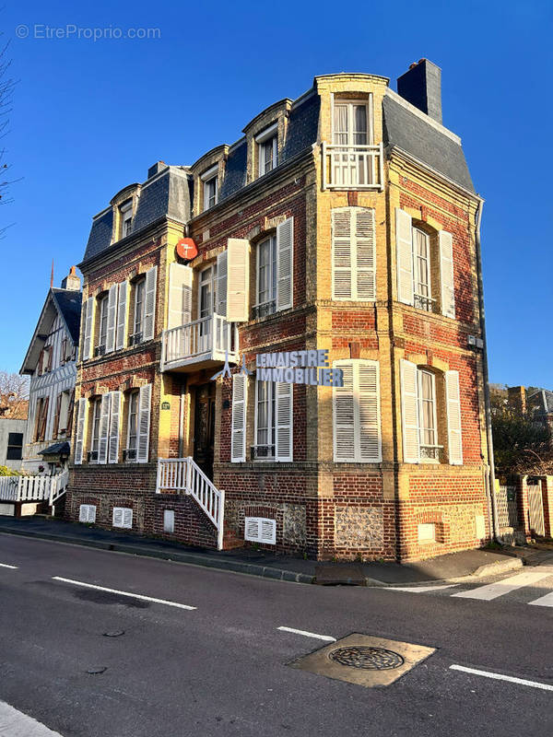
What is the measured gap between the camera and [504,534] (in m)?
13.8

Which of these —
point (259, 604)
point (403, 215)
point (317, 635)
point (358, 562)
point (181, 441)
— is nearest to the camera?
point (317, 635)

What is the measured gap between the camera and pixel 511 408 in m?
27.9

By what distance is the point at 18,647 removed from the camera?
5.40 meters

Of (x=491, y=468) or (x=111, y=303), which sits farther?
(x=111, y=303)

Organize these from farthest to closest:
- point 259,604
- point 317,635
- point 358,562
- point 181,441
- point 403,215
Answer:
point 181,441 > point 403,215 > point 358,562 > point 259,604 > point 317,635

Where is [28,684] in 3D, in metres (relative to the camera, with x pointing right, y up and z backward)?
(-1.97, -2.51, -4.46)

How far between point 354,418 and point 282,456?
5.90 ft

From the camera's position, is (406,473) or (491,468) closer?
(406,473)

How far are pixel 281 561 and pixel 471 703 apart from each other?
677cm

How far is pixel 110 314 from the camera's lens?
60.3 ft

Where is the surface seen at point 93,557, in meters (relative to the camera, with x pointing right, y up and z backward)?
(-3.82, -3.96, -11.72)

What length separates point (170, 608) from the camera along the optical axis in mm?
7117

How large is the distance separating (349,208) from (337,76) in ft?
10.4

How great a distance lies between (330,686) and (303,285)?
364 inches

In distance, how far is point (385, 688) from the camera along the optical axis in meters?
4.44

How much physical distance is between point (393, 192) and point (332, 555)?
7.96 metres

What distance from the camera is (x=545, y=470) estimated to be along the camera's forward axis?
755 inches

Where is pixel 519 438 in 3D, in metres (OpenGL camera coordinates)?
(8.60, -2.46, -19.86)

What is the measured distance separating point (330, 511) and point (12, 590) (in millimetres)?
5790

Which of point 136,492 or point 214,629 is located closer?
point 214,629

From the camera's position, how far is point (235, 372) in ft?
45.5

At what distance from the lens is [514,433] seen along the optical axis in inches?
784
